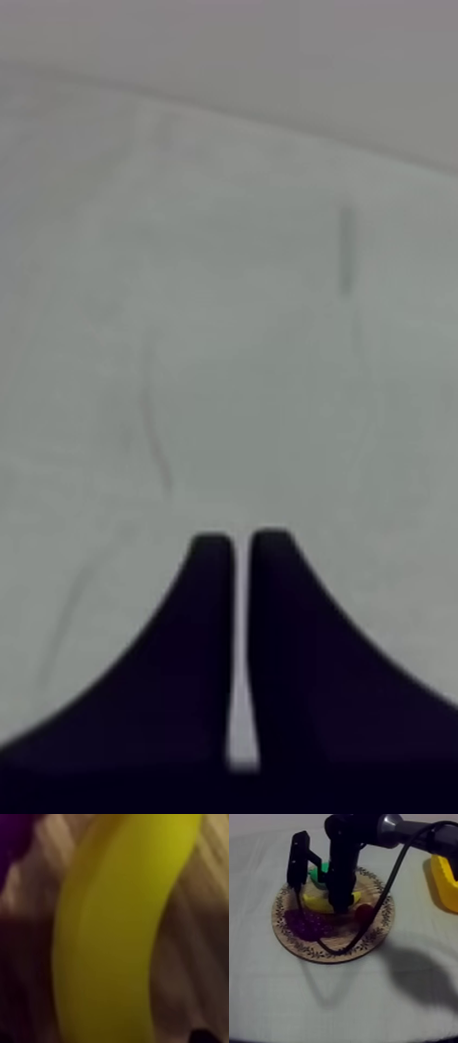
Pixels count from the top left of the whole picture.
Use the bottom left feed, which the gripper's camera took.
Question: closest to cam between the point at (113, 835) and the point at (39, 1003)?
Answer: point at (113, 835)

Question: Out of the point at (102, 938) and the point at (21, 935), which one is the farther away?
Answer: point at (21, 935)

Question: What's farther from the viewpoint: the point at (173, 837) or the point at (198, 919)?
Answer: point at (198, 919)

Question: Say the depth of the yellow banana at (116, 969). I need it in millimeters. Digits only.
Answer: 125

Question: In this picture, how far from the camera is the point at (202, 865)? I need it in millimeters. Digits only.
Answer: 155

